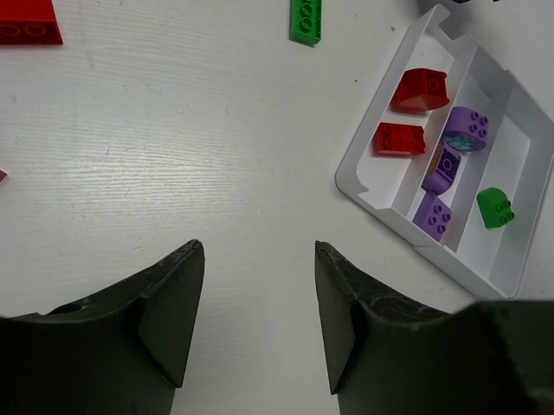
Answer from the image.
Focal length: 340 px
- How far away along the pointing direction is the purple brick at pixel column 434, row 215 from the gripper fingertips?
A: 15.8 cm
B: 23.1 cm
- A
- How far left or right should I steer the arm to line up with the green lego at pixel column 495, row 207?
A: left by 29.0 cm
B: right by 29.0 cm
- B
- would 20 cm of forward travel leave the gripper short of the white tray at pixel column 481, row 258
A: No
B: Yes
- A
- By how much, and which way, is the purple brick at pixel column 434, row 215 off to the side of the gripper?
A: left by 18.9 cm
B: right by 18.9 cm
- B
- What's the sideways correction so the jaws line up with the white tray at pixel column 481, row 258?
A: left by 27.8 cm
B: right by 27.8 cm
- B
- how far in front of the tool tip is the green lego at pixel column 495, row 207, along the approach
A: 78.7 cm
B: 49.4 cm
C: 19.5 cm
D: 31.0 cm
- C
